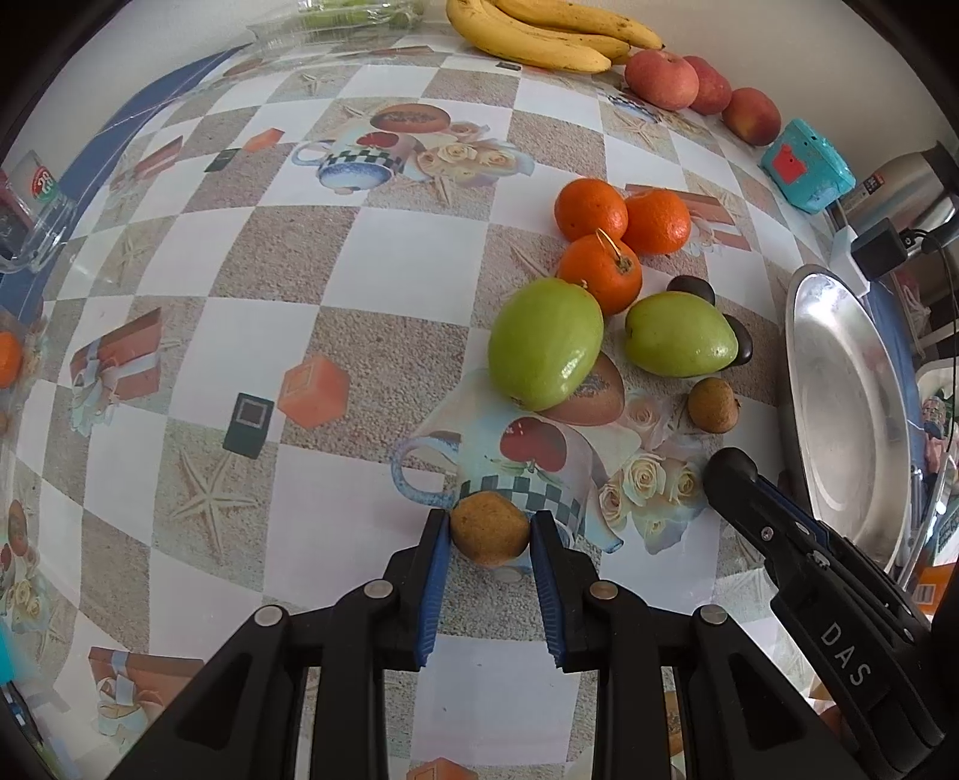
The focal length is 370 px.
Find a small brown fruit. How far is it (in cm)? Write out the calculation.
Pixel: (490, 528)
Edge pixels: (459, 501), (518, 556)
Size in the image = sqrt((518 - 459)^2 + (556 - 501)^2) = 81 px
Real size: about 2.6 cm
Distance = focal length * real size / size in the image = 370 * 2.6 / 81 = 11.9 cm
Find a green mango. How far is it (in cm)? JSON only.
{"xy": [544, 342], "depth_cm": 11.5}
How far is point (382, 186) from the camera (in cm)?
16.0
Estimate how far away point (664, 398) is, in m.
0.155
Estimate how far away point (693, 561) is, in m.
0.141
